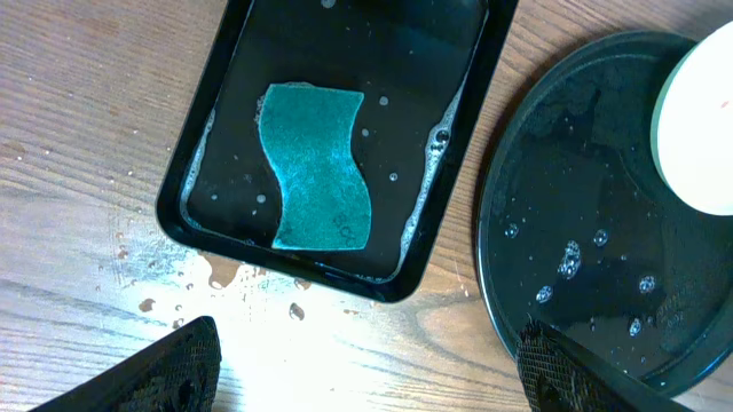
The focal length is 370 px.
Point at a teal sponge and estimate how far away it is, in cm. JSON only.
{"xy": [317, 166], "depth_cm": 27.9}
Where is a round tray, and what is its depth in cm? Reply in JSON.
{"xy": [550, 184], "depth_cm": 33.5}
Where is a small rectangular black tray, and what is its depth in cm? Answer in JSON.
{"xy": [212, 109], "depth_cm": 26.0}
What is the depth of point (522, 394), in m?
0.354
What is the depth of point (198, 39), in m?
0.260
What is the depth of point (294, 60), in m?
0.274
